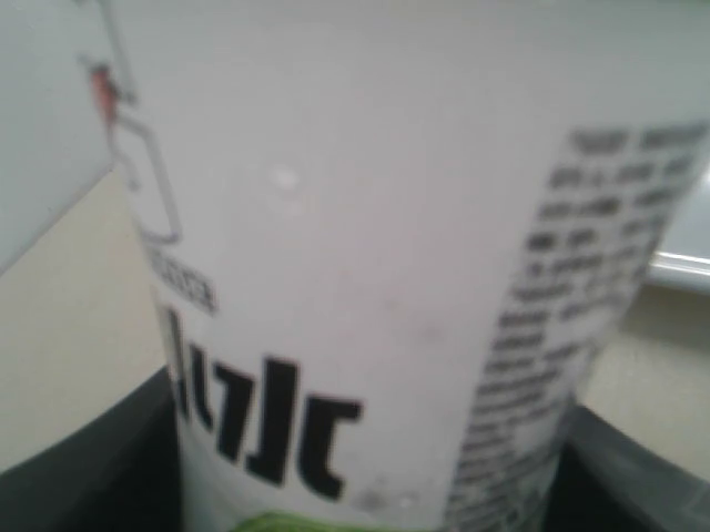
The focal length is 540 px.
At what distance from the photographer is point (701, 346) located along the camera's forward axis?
0.157 metres

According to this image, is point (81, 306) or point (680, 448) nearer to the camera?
point (680, 448)

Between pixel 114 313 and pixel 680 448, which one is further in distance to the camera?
pixel 114 313

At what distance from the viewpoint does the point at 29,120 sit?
1.018 feet

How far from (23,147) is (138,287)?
0.119 metres

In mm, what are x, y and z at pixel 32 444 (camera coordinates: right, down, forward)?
(-125, 80, 216)

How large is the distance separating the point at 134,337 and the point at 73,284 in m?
0.069

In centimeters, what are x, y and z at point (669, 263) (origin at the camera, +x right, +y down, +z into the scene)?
(9.6, 0.7, 16.8)

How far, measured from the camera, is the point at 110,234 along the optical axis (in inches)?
12.19

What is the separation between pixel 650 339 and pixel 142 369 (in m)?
0.187

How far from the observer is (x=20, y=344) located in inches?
10.42

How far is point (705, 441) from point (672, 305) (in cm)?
4.3

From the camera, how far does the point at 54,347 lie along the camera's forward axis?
254 mm

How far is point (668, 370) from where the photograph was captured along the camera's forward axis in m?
0.155

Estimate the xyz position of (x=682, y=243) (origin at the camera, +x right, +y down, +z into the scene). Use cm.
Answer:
(10.6, 0.1, 17.7)

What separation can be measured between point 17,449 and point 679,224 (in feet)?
0.848

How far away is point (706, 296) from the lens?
166mm

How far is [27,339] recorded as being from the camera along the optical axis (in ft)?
0.869

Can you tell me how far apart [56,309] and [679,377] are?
268 mm

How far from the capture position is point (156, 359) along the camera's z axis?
22.8cm
